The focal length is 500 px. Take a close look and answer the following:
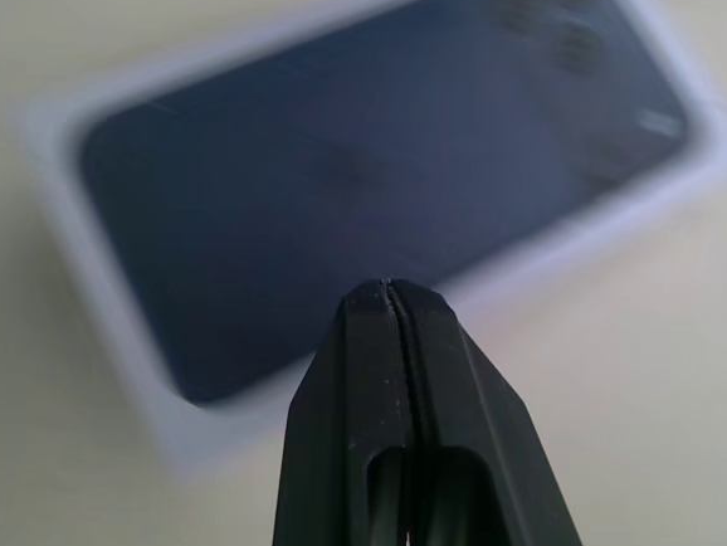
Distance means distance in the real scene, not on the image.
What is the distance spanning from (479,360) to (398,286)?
0.020m

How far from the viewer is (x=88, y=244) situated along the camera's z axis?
10.0cm

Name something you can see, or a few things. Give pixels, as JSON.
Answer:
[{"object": "lid", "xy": [374, 175]}]

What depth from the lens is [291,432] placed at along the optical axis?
0.218ft

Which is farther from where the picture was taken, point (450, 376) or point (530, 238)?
point (530, 238)

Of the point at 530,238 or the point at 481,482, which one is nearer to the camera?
the point at 481,482

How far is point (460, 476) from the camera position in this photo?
59 mm

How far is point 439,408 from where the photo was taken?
0.062m

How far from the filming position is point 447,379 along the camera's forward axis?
0.066 meters

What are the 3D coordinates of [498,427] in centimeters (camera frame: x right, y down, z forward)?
(1.7, 1.9, 6.4)

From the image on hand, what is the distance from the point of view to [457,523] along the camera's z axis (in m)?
0.061

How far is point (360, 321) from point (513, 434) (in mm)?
26

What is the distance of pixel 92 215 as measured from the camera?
100mm

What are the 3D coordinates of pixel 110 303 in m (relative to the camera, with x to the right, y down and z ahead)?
(-0.051, 0.006, 0.098)

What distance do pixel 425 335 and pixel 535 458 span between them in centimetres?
2.1

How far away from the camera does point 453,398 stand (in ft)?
0.208
